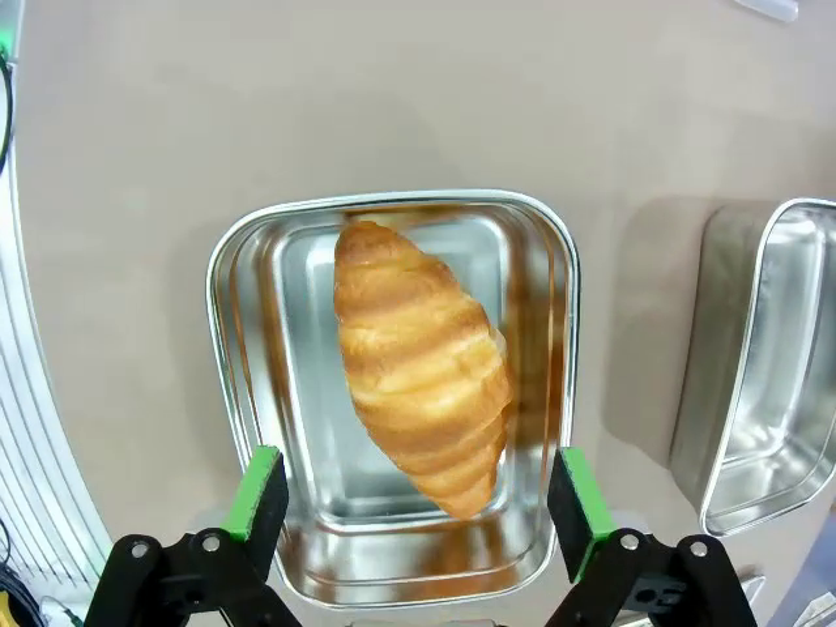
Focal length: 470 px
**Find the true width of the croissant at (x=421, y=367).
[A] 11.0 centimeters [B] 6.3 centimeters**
B

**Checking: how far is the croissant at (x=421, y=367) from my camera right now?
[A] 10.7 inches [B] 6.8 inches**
B

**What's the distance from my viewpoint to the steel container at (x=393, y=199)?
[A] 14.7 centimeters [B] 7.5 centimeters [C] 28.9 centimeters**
A

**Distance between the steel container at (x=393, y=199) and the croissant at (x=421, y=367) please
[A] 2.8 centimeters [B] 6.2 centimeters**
B

